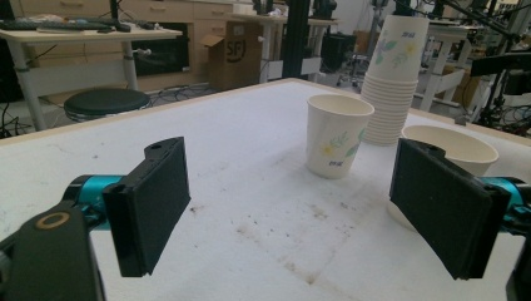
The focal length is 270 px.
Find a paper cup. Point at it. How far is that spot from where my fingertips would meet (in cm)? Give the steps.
Where the fingertips would meet: at (290, 165), depth ≈ 11.2 cm
Paper cup: at (397, 54), depth ≈ 35.0 cm
Ahead = object depth − fingertip depth = 35.0 − 11.2 = 23.8 cm
Right of the fingertips ≈ 16.2 cm
Down from the fingertips ≈ -12.9 cm
Total distance = √(ahead² + right² + down²) = √(23.8² + 16.2² + (-12.9)²) = 31.5 cm
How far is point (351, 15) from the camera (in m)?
3.879
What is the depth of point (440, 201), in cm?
7.9
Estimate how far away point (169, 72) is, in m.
2.558
